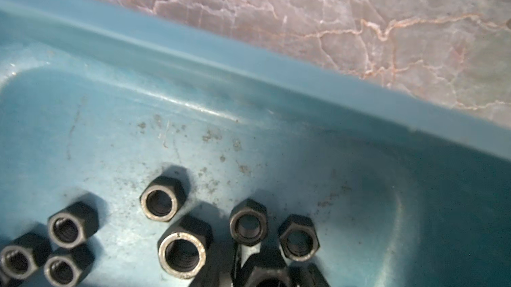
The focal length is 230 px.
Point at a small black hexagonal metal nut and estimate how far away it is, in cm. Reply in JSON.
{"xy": [249, 220], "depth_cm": 11.0}
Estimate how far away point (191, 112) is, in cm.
10.6
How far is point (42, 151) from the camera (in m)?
0.110
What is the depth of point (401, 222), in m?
0.115
